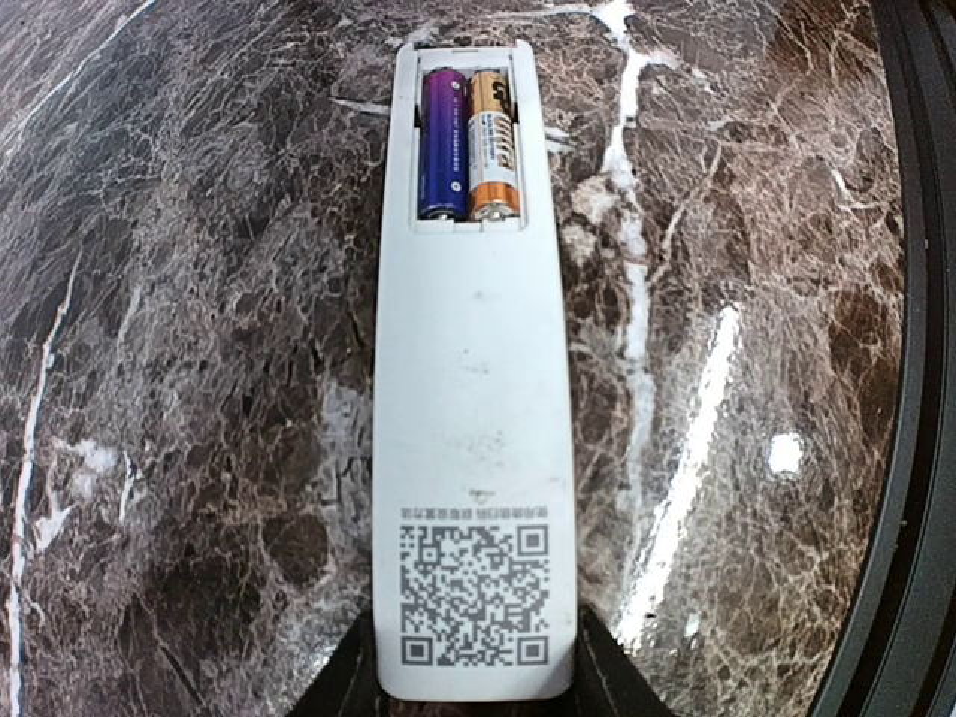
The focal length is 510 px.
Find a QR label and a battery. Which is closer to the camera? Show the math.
QR label: pixel (472, 578), depth ≈ 8.1 cm
Battery: pixel (493, 157), depth ≈ 10.3 cm
Comparison: 8.1 < 10.3
Closer to the camera: QR label
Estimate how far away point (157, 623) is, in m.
0.10
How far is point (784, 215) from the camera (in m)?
0.12
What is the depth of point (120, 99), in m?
0.15
